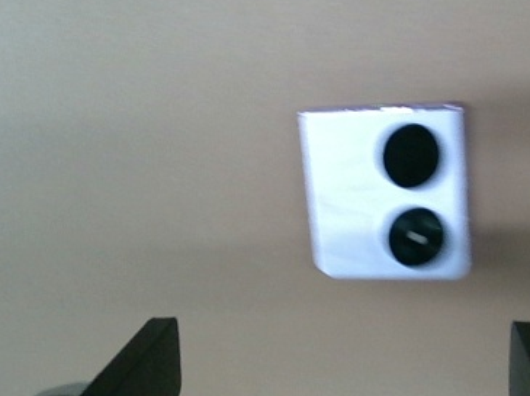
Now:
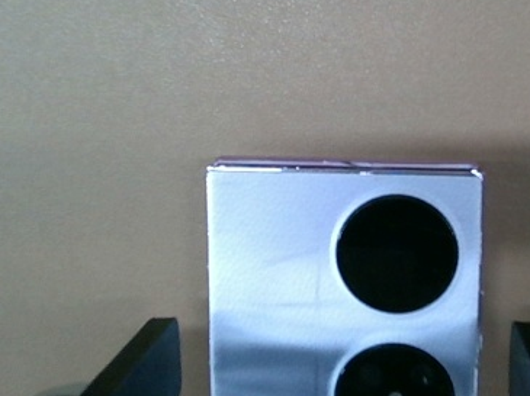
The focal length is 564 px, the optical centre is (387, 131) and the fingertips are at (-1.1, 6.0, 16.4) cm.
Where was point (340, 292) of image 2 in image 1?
[382, 180]
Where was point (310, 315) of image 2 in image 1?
[366, 194]
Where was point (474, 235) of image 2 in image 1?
[459, 145]
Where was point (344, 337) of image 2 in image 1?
[386, 204]
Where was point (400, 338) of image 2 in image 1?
[418, 203]
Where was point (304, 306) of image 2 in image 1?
[362, 189]
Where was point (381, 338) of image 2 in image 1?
[407, 204]
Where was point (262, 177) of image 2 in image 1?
[331, 118]
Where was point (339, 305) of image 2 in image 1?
[382, 187]
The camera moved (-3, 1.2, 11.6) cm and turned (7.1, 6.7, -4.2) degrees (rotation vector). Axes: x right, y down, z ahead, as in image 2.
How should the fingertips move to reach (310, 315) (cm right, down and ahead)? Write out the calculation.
Same point in image 1: (366, 194)
Lens distortion: too large to triangulate
Depth by eye ≈ 15.0 cm
Right of the camera = (x − centre x) × depth ÷ focal length = (310 − 387) × 15.0 ÷ 564 = -2.0 cm
Down from the camera = (y − centre y) × depth ÷ focal length = (315 − 131) × 15.0 ÷ 564 = 4.9 cm
From the fingertips = (right, down, depth) − fingertips = (-2.0, 4.9, 15.0) − (-1.1, 6.0, 16.4) = (-0.9, -1.1, -1.4) cm
Would the fingertips close on that exact spot? maybe
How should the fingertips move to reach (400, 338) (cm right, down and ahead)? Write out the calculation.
Same point in image 1: (418, 203)
Lens distortion: small
Corrected for the turn = (418, 203) rotated by (-7.1, -6.7, 4.2) degrees = (344, 275)
Parallax in y = 275 − 338 = -63 px
Pixels from centre = 275 − 131 = 144 px
Depth = (focal length × move down − pixels from centre × move ahead) ÷ parallax = (564 × 1.2 − 144 × 11.6) ÷ (-63) = (676.8 − 1670.4) ÷ (-63) = -993.6 ÷ (-63) = 15.8 cm
Right of the camera = (x − centre x) × depth ÷ focal length = (400 − 387) × 15.8 ÷ 564 = 0.4 cm
Down from the camera = (y − centre y) × depth ÷ focal length = (338 − 131) × 15.8 ÷ 564 = 5.8 cm
From the fingertips = (right, down, depth) − fingertips = (0.4, 5.8, 15.8) − (-1.1, 6.0, 16.4) = (1.5, -0.2, -0.6) cm
Would the fingertips close on that exact spot? yes
